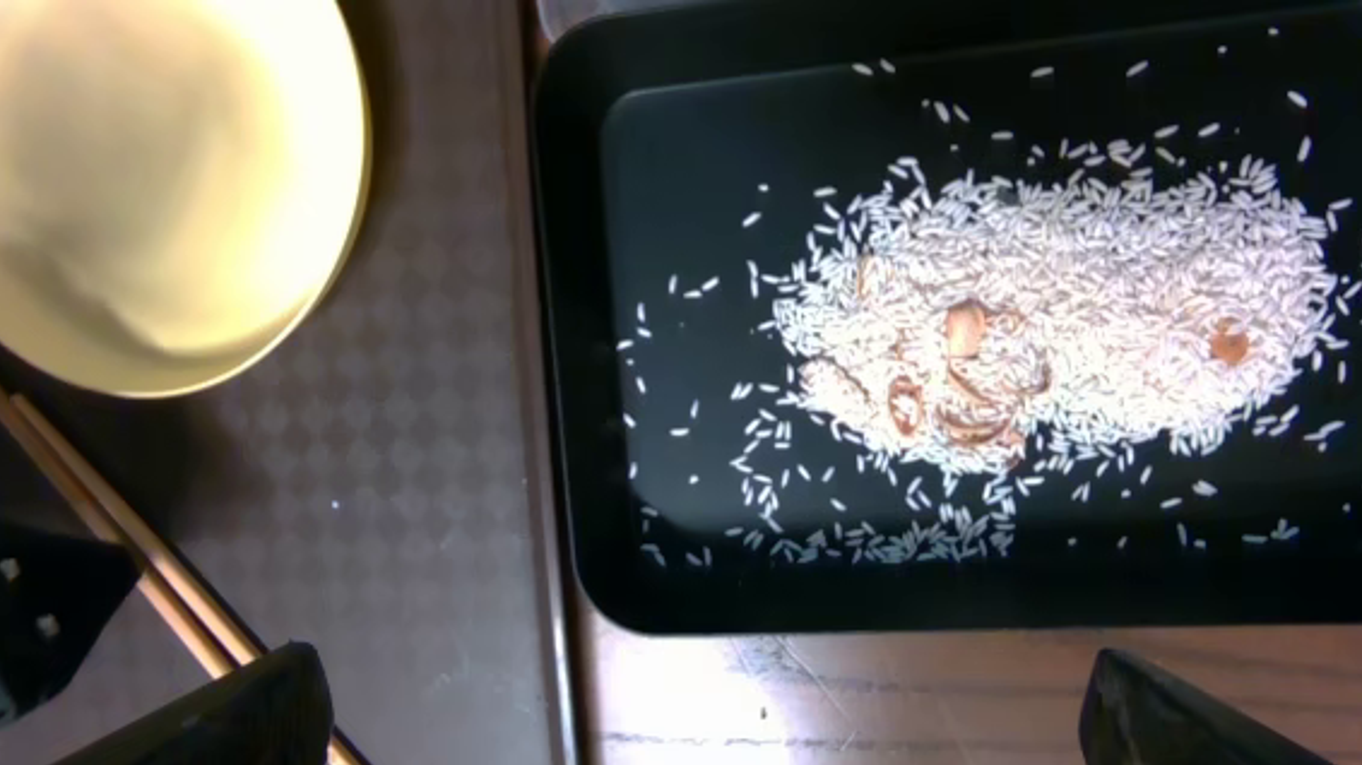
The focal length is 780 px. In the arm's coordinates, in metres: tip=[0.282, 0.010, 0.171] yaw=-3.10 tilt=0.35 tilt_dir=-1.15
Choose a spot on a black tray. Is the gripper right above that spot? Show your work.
Black tray: at (706, 99)
Where the gripper would land: (767, 476)
Error right in the image ≈ -0.022 m
Error up in the image ≈ 0.127 m
Image right, in the arm's axes = (cos(yaw), sin(yaw)) = (cos(-3.10), sin(-3.10)) = (-0.999, -0.042)
Image up, in the arm's axes = (-sin(yaw), cos(yaw)) = (0.042, -0.999)
Move = error right · image right + error up · image up = -0.022 · (-0.999, -0.042) + 0.127 · (0.042, -0.999) = (0.027, -0.126) m
New position = tip + move = (0.282, 0.010) + (0.027, -0.126) = (0.309, -0.116) m
Distance to move = √(0.027² + (-0.126)²) = 0.129 m
Lined up (within 0.02 m)? 0.129 ≥ 0.02, so no
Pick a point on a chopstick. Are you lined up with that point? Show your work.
Chopstick: at (164, 602)
Where the gripper would land: (767, 476)
Error right in the image ≈ -0.244 m
Error up in the image ≈ -0.059 m
Image right, in the arm's axes = (cos(yaw), sin(yaw)) = (cos(-3.10), sin(-3.10)) = (-0.999, -0.042)
Image up, in the arm's axes = (-sin(yaw), cos(yaw)) = (0.042, -0.999)
Move = error right · image right + error up · image up = -0.244 · (-0.999, -0.042) + (-0.059) · (0.042, -0.999) = (0.241, 0.069) m
New position = tip + move = (0.282, 0.010) + (0.241, 0.069) = (0.523, 0.079) m
Distance to move = √(0.241² + 0.069²) = 0.251 m
Lined up (within 0.02 m)? 0.251 ≥ 0.02, so no
